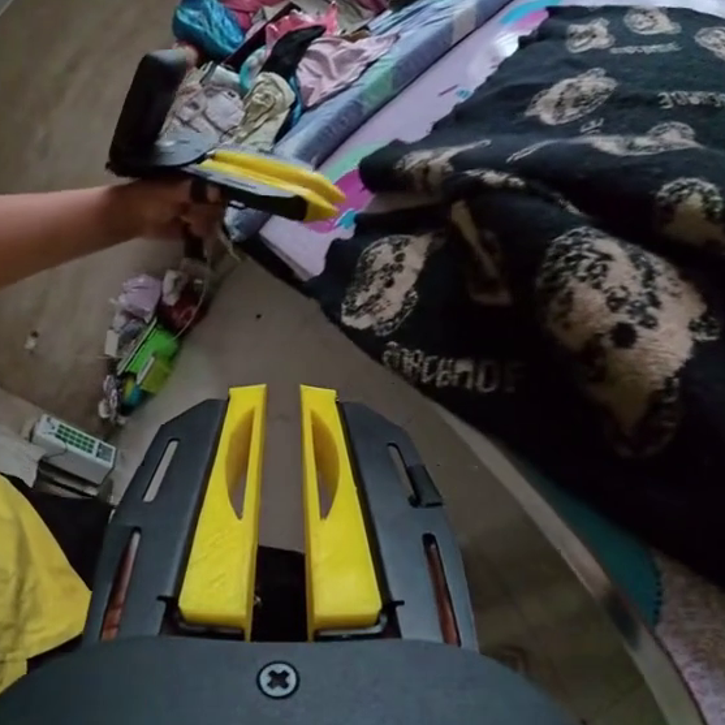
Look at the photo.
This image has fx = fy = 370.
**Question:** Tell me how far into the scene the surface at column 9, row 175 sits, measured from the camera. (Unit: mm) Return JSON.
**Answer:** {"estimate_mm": 1798}

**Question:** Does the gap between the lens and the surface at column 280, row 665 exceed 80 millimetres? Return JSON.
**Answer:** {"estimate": false}

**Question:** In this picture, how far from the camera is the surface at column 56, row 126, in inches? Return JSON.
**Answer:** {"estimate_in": 73.2}

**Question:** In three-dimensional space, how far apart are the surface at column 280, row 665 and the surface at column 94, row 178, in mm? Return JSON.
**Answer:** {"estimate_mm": 3262}

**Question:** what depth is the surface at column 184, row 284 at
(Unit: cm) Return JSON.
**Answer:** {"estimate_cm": 259.0}

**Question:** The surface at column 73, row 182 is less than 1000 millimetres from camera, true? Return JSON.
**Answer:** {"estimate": false}

